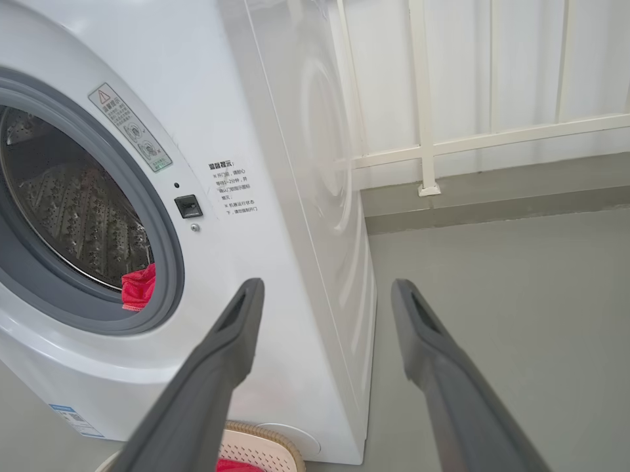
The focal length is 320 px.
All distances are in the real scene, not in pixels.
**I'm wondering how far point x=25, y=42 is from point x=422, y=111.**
925 mm.

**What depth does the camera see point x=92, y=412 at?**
554 mm.

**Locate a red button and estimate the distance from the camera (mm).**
No red button in this image.

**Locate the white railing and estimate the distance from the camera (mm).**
x=489, y=139, 971 mm

